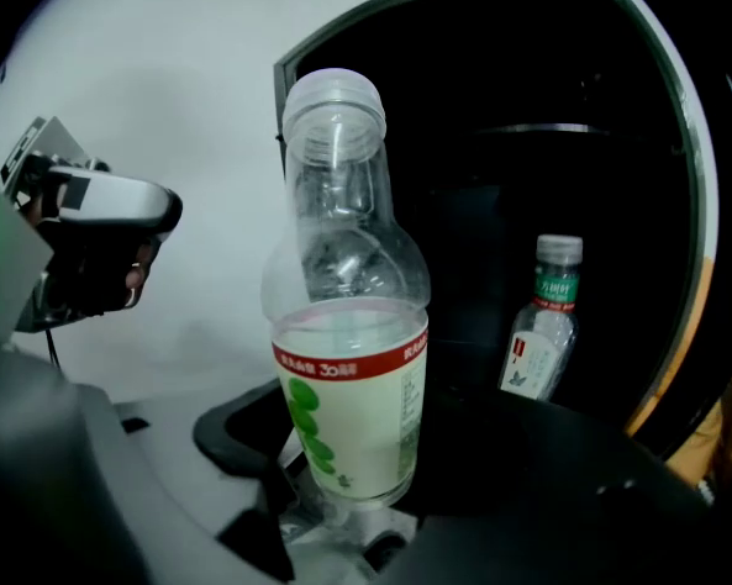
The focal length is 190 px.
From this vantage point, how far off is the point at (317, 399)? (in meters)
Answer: 0.06 m.
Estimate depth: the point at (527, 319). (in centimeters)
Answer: 14 cm.
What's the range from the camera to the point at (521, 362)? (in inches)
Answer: 6 in.
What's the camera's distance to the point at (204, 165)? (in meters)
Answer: 0.10 m.
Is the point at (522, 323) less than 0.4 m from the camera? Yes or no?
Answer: Yes.
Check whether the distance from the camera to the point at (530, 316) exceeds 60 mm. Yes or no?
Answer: Yes.
